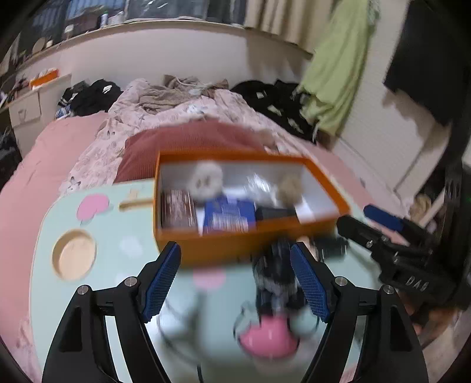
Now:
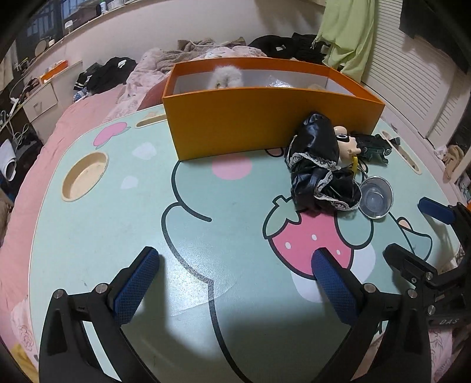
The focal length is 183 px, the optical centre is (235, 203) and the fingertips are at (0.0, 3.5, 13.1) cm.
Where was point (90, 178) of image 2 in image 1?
[79, 257]
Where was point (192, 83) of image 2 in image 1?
[176, 174]
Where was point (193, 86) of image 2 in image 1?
[176, 178]
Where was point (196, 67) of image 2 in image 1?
[180, 158]
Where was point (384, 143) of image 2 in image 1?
[343, 242]
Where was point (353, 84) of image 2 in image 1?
[325, 177]
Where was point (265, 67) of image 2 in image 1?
[245, 161]
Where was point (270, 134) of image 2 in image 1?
[243, 248]
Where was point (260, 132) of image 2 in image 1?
[234, 248]
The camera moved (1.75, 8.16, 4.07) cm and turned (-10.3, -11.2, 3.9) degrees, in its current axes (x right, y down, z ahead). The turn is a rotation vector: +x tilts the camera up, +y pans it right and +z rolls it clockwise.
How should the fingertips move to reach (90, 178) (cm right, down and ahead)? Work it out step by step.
Match in image 1: (79, 257)
Lens distortion: too large to triangulate
Estimated depth ≈ 16.6 cm
Right of the camera ≈ -17.3 cm
Down from the camera ≈ -3.1 cm
Offset = (right, down, depth) − fingertips = (-17.3, -3.1, 16.6) − (0.0, 3.5, 13.1) = (-17.3, -6.6, 3.5) cm
If I closed now, would that point be between the fingertips? no
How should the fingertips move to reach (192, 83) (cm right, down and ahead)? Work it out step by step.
Match in image 1: (176, 174)
Lens distortion: too large to triangulate
Estimated depth ≈ 20.7 cm
Right of the camera ≈ -5.9 cm
Down from the camera ≈ -16.5 cm
Offset = (right, down, depth) − fingertips = (-5.9, -16.5, 20.7) − (0.0, 3.5, 13.1) = (-5.9, -20.0, 7.6) cm
If I closed now, would that point be between the fingertips? no
